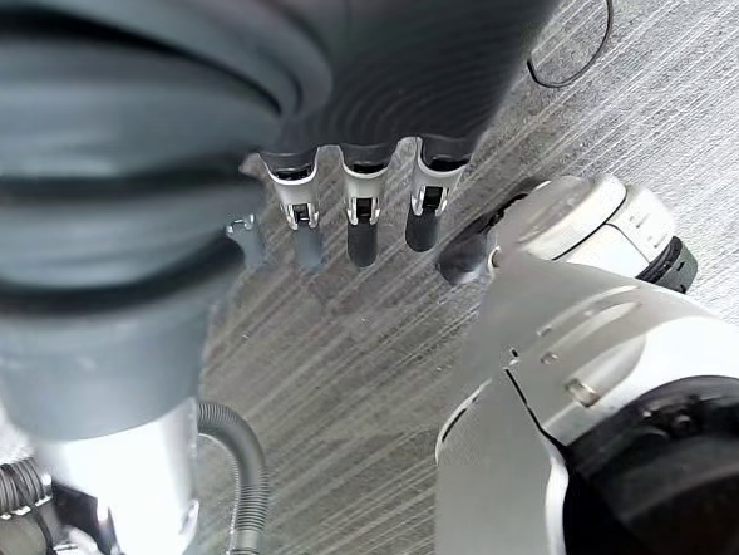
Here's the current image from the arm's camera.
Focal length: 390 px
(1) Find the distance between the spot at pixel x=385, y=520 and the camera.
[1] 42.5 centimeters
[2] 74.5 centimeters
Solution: 2
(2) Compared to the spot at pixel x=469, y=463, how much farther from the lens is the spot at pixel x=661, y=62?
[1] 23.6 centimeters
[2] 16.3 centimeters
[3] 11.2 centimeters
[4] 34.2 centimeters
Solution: 4
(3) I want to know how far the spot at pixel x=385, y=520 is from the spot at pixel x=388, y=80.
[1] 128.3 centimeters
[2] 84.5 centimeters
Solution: 2
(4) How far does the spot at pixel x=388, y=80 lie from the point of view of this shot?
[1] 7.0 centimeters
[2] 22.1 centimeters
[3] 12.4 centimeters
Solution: 1
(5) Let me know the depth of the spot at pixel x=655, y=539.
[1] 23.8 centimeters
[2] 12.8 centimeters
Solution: 2
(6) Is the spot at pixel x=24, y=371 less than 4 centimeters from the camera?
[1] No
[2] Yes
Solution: 1
